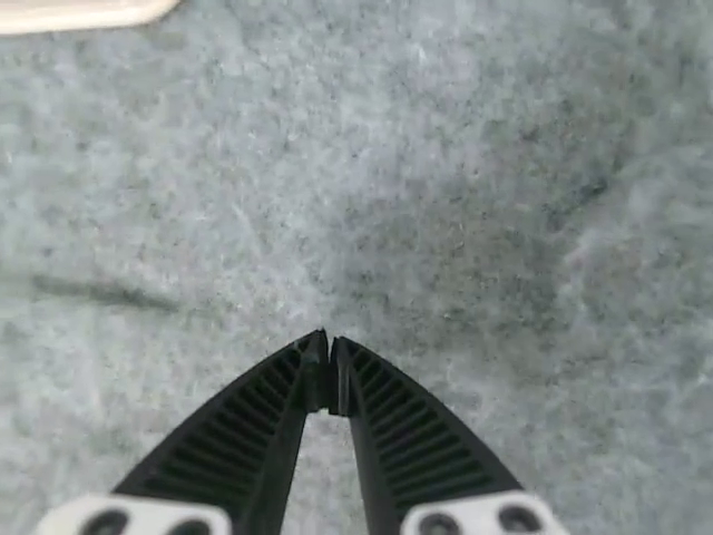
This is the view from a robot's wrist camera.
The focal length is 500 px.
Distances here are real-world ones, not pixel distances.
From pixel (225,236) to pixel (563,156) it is 89 millimetres.
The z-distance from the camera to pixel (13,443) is 142 millimetres.
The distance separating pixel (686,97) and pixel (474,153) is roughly 54 millimetres.
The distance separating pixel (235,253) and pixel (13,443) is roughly 85 millimetres.
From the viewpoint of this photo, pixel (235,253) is 134 millimetres away.
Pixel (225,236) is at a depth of 133 millimetres.
